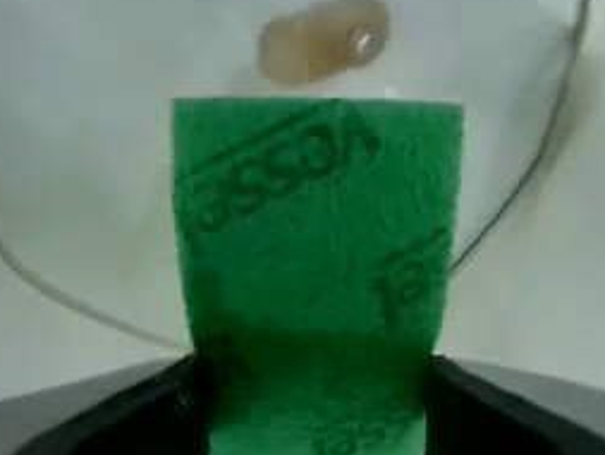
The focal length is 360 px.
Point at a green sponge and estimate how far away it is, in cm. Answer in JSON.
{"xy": [314, 278], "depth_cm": 8.8}
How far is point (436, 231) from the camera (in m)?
0.088
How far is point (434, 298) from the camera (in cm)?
8.9
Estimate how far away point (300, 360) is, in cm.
9.0
